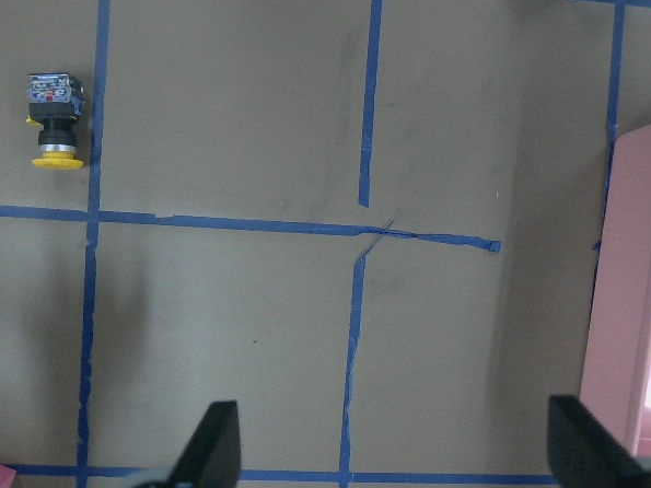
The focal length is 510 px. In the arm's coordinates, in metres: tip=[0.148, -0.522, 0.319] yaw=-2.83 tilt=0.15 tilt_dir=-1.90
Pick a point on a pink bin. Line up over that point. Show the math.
Pink bin: at (640, 386)
Where the gripper would land: (337, 289)
Offset right in the picture ≈ 0.238 m
Offset up in the picture ≈ -0.076 m
Picture right, in the arm's axes = (cos(yaw), sin(yaw)) = (cos(-2.83), sin(-2.83)) = (-0.952, -0.307)
Picture up, in the arm's axes = (-sin(yaw), cos(yaw)) = (0.307, -0.952)
Move = offset right × picture right + offset up × picture up = 0.238 × (-0.952, -0.307) + (-0.076) × (0.307, -0.952) = (-0.250, -0.001) m
Target = tip + move = (0.148, -0.522) + (-0.250, -0.001) = (-0.102, -0.523) m
Length of the move = √((-0.250)² + (-0.001)²) = 0.250 m
Lined up already (within 0.02 m)? 0.250 ≥ 0.02, so no
